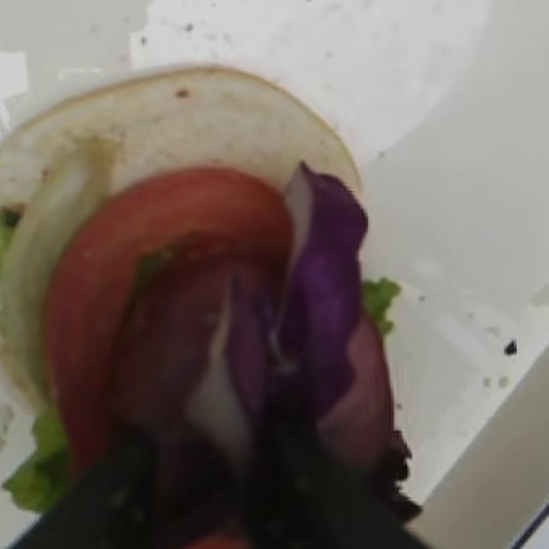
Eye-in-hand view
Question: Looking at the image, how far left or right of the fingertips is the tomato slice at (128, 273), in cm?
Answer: 1.6 cm left, approximately.

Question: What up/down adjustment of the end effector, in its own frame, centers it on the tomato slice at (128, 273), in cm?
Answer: Shift 2.1 cm up.

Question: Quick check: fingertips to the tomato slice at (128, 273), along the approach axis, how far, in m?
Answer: Roughly 0.035 m.

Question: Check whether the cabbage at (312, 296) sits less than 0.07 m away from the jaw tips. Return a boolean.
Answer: true

